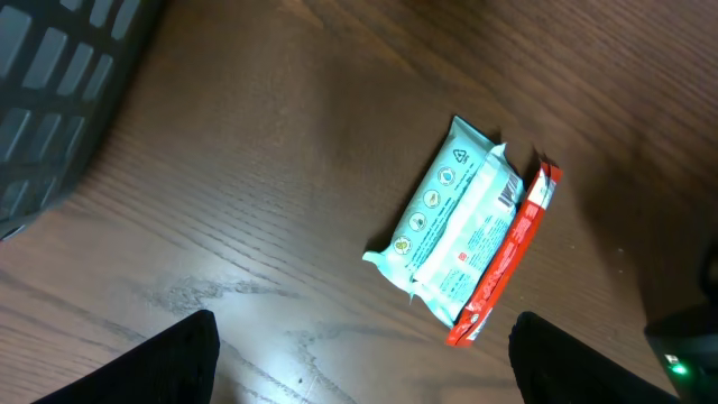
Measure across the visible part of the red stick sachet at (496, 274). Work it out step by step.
Physical size ≈ 15.8 cm
Endpoints: (460, 345), (555, 163)
Apparent size = √((555 - 460)² + (345 - 163)²) = 205 px
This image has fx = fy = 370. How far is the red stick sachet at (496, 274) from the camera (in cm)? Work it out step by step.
Distance from the camera = focal length · physical size / apparent size = 370 · 15.8 / 205 = 28.5 cm
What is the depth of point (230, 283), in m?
0.263
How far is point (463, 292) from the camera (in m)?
0.261
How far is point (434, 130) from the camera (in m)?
0.270
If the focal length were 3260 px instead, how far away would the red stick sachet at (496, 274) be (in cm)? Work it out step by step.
Distance from the camera = focal length · physical size / apparent size = 3260 · 15.8 / 205 = 251.3 cm
